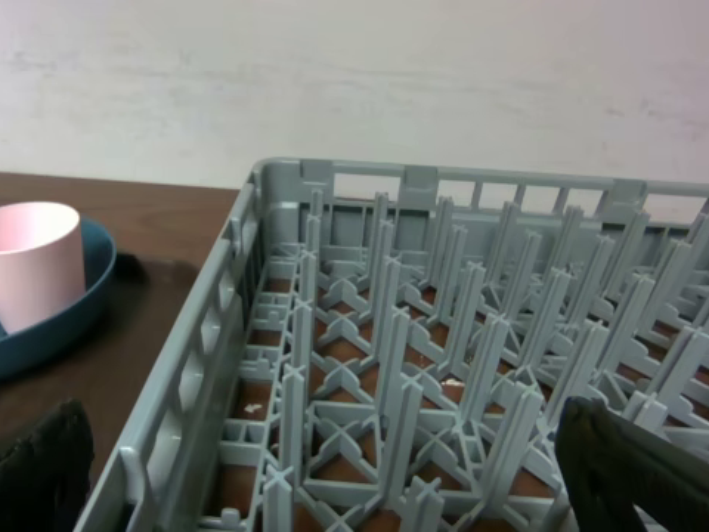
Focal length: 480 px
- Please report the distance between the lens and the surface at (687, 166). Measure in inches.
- Around 23.5 inches
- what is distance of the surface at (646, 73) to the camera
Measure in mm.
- Around 545 millimetres
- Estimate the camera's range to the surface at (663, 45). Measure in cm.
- Around 53.2 centimetres
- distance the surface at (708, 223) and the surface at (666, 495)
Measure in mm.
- Around 474 millimetres
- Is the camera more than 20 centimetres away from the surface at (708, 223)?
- Yes
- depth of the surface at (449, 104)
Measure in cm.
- Around 56.2 centimetres
